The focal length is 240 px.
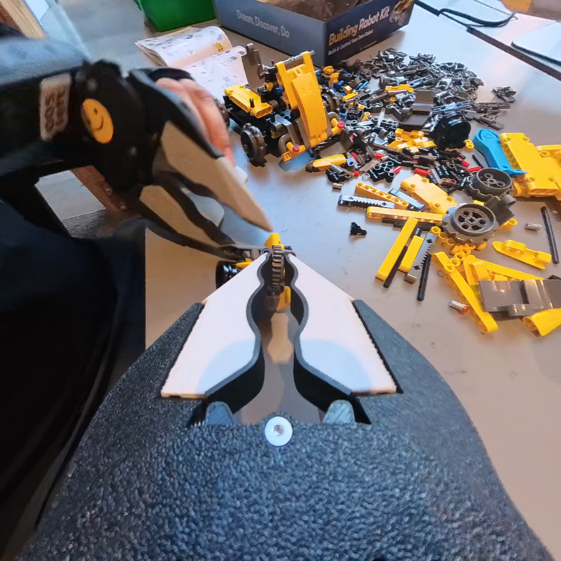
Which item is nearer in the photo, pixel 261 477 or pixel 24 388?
pixel 261 477

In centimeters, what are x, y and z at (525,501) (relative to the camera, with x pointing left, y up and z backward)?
(-13.4, -12.1, -12.9)

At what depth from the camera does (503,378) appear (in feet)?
0.521

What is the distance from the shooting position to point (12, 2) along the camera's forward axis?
65.9 centimetres

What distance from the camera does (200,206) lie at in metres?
0.221

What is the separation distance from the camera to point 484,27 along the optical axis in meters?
0.433

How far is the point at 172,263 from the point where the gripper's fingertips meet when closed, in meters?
0.122

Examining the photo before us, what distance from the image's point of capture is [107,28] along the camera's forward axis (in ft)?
8.782

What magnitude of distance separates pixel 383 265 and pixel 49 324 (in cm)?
30.6

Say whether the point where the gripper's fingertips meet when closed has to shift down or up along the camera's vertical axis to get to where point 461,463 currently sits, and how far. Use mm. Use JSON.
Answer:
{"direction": "down", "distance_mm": 53}

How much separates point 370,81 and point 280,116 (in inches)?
8.43

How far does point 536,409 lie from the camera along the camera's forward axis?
149 mm

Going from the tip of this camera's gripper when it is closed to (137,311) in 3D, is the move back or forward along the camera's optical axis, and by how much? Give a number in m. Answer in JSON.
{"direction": "forward", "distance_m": 0.149}

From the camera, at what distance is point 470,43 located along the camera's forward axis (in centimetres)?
40.3

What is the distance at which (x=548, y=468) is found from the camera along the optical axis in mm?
135

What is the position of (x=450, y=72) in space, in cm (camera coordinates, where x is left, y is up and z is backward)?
(-25.6, 31.4, -35.4)

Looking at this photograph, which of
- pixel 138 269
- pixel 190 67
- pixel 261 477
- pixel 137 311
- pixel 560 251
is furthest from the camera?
pixel 190 67

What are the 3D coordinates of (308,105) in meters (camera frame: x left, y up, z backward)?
(-0.028, 0.176, -0.236)

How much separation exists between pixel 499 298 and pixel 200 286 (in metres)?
0.237

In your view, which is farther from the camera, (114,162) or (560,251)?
(560,251)

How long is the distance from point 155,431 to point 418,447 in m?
0.060

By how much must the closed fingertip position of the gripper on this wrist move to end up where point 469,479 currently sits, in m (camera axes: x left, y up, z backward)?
(-0.039, -0.054, 0.105)

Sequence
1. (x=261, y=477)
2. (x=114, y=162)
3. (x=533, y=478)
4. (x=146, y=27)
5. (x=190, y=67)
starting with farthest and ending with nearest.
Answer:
(x=146, y=27) → (x=190, y=67) → (x=114, y=162) → (x=533, y=478) → (x=261, y=477)

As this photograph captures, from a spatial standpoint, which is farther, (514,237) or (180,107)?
(514,237)

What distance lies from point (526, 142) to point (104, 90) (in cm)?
38.6

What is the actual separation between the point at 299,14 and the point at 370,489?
1.790ft

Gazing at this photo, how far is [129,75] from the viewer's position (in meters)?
0.153
